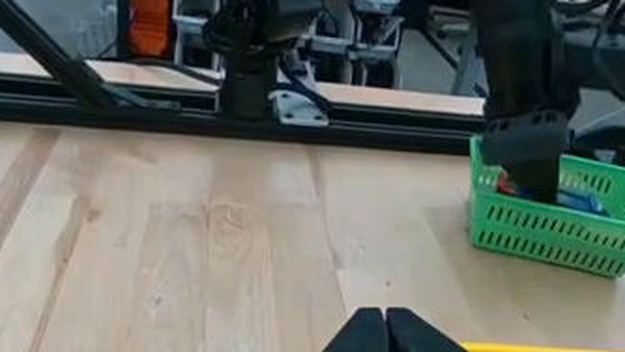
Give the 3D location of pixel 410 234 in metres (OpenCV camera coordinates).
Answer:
(0.082, 0.050, 0.502)

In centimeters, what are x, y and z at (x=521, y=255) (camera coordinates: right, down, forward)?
(17.2, 6.6, 49.2)

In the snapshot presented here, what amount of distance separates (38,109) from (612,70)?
492 mm

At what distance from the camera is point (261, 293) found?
0.41m

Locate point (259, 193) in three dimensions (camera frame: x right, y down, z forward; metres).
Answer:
(-0.046, 0.016, 0.526)

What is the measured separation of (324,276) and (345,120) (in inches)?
10.11

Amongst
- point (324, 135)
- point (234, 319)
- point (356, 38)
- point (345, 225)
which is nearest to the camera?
point (234, 319)

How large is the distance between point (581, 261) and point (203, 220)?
30.6cm

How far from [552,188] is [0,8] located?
486 mm

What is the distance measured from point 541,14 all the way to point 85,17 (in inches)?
101.84

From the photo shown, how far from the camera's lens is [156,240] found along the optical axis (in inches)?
17.61

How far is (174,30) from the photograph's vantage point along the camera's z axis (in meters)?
2.45

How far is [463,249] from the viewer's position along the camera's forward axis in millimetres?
493

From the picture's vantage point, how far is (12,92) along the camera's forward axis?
598mm

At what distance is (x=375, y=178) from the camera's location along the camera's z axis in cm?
58.2

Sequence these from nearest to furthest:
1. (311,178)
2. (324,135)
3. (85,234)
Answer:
(85,234) → (311,178) → (324,135)

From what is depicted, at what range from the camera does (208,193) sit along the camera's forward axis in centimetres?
51.5

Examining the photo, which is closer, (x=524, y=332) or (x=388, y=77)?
(x=524, y=332)

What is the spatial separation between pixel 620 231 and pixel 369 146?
262mm

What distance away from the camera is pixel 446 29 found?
3.79 metres

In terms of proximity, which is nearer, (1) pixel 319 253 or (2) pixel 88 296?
(2) pixel 88 296

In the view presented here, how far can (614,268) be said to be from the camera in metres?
0.48

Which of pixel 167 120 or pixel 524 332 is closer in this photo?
pixel 524 332
